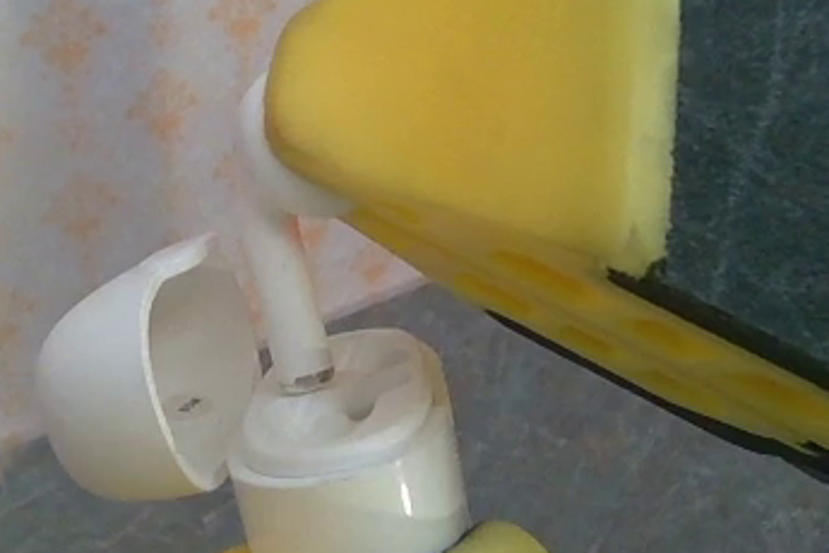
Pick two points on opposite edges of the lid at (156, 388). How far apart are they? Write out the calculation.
True size ≈ 2.1 cm
Endpoints: (106, 287), (207, 489)
Apparent size = √((207 − 106)² + (489 − 287)²) = 226 px
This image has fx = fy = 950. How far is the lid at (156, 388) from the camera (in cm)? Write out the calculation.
Distance = focal length × true size / apparent size = 950 × 2.1 / 226 = 8.8 cm
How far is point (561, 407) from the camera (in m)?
0.743
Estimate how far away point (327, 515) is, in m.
0.079
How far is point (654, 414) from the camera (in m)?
0.735
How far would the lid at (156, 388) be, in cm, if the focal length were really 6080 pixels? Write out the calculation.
Distance = focal length × true size / apparent size = 6080 × 2.1 / 226 = 56.5 cm
